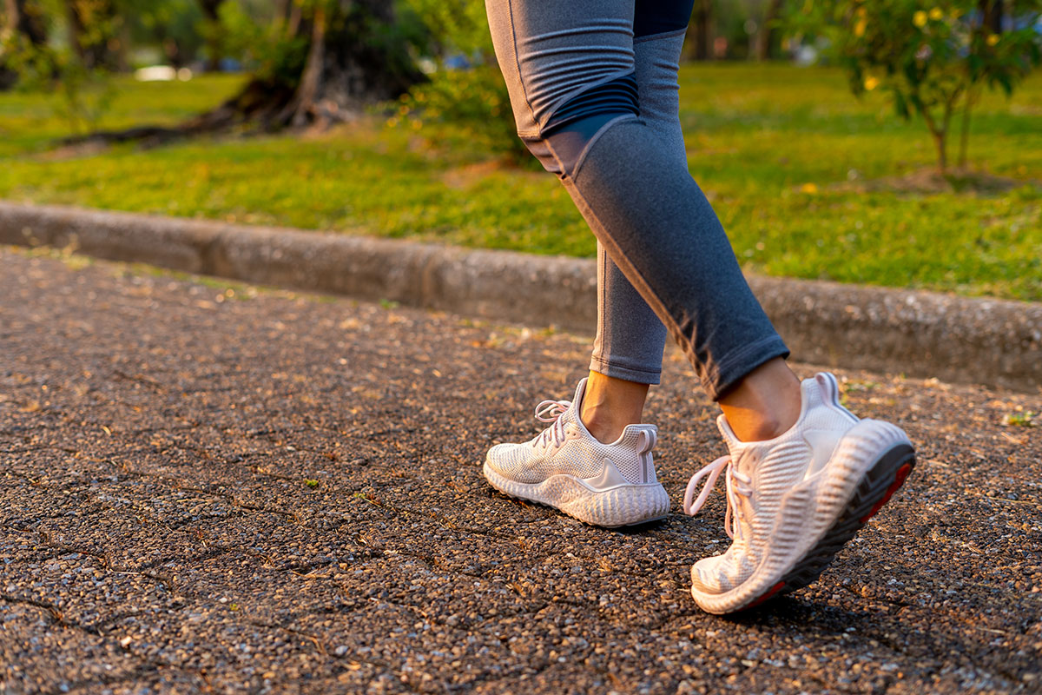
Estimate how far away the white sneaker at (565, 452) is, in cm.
167.7
